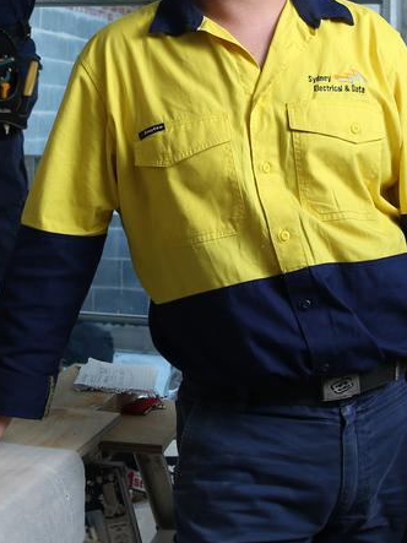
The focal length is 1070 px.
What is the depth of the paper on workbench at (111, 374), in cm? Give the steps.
Opposite edges: (78, 373), (157, 380)
Real span ≈ 16.1 cm
Span in the image = √((157 - 78)² + (380 - 373)²) = 79 px
Depth = focal length · real span / span in the image = 1070 · 16.1 / 79 = 218.1 cm
